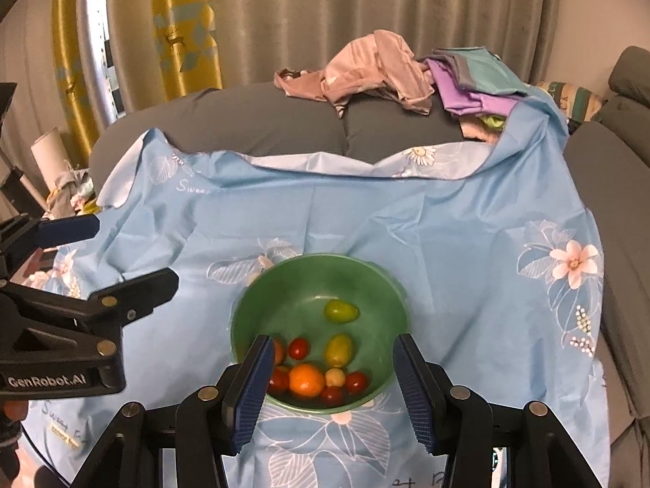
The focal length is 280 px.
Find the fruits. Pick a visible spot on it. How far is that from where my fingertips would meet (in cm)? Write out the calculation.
Where the fingertips would meet: at (339, 344), depth ≈ 12.9 cm
Fruits: at (307, 380), depth ≈ 29.9 cm
Ahead = object depth - fingertip depth = 29.9 - 12.9 = 17.0 cm
Right of the fingertips ≈ -3.4 cm
Down from the fingertips ≈ 9.2 cm
Straight-line distance = √(ahead² + right² + down²) = √(17.0² + (-3.4)² + 9.2²) = 19.6 cm
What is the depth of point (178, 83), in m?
0.74
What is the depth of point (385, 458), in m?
0.26
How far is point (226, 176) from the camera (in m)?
0.58
